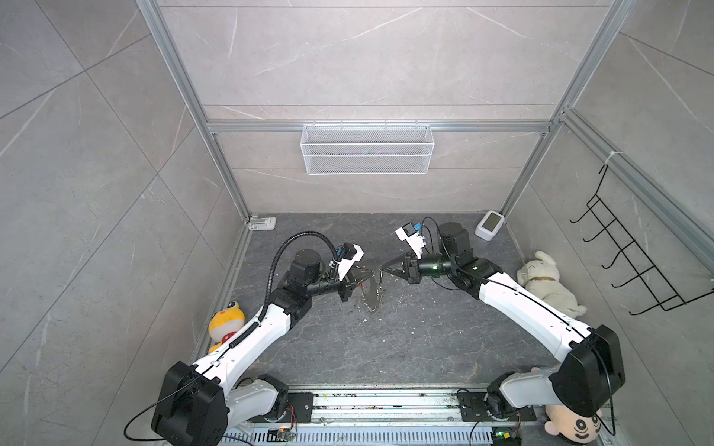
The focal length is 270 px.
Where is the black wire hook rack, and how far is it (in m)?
(645, 271), 0.642 m
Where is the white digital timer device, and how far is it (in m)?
(486, 229), 1.125 m
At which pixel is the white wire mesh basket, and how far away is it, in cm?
(337, 152), 90.4 cm
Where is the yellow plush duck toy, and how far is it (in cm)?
(224, 322), 83.1 cm
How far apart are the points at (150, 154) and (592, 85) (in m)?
1.290
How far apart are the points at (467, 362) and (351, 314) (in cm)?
39.3
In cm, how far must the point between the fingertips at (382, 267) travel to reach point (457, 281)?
20.0
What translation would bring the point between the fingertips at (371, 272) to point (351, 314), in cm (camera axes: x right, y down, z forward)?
-6.3, 16.7, 19.1
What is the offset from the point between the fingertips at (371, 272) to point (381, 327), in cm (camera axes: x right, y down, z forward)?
3.7, 20.3, 16.1
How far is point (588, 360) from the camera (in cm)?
40.6
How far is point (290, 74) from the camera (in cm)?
82.0
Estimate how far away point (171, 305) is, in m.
0.796
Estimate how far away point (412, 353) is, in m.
0.846
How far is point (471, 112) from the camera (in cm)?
92.0
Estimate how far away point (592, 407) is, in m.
0.414
